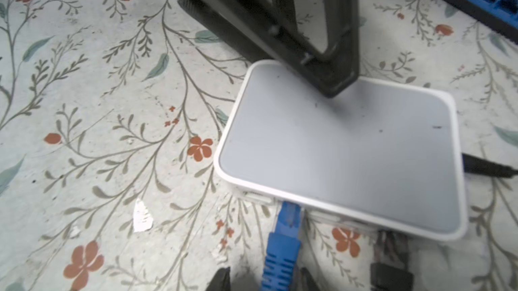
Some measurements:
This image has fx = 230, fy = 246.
Q: Based on this camera view, which vertical direction (up or down) moves the gripper away from the black power lead at x=483, y=168?
A) up B) down
A: B) down
Q: Would the gripper miss the blue plug at x=282, y=244 by more than 4 cm if it went straight ahead?
A) Yes B) No
A: B) No
Q: Would a 8 cm advance along the gripper axis move the fingertips beyond the level of the black power lead at x=483, y=168?
A) No B) Yes
A: B) Yes
